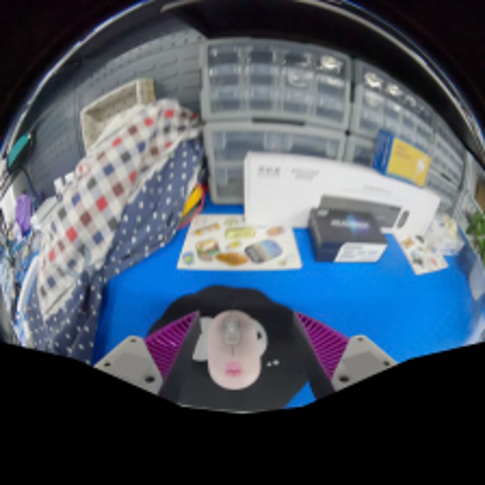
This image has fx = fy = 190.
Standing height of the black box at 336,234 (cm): 5
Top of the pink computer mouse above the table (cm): 4
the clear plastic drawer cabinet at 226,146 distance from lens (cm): 34
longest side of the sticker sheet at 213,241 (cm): 21
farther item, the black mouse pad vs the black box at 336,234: black box
